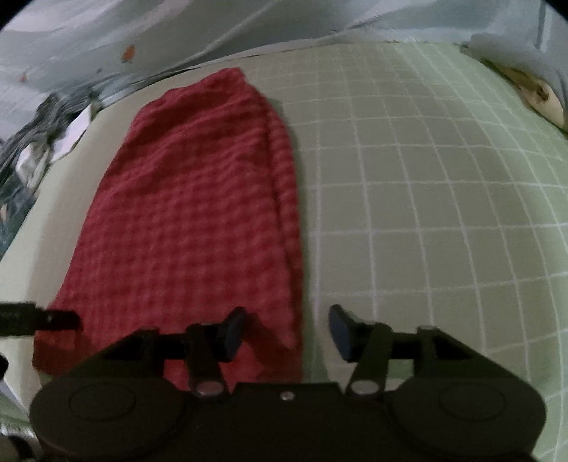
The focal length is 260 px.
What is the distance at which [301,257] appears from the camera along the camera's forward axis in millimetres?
196

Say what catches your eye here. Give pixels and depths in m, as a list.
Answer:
- pale blue printed sheet [177, 39]: 0.379 m
- grid mat [443, 195]: 0.195 m

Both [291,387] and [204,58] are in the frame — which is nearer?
[291,387]

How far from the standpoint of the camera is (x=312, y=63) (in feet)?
1.142

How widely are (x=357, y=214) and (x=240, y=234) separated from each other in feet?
0.306

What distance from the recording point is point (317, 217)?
0.694 ft

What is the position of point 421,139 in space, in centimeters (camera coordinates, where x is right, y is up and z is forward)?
(13.6, 11.0, 22.9)

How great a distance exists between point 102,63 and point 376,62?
61.4 centimetres

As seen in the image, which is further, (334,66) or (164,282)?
(334,66)

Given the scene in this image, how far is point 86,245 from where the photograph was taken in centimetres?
22.0

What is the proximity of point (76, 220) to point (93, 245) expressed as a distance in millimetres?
154

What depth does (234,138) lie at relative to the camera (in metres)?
0.259

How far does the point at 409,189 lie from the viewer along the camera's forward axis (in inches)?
8.09

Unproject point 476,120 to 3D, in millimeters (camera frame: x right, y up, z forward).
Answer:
(225, 151, 229)

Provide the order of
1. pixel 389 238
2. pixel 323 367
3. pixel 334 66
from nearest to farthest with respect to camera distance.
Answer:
pixel 323 367, pixel 389 238, pixel 334 66

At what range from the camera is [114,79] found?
457mm

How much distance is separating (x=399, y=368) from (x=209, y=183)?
0.710 feet

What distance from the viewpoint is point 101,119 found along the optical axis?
47.7cm
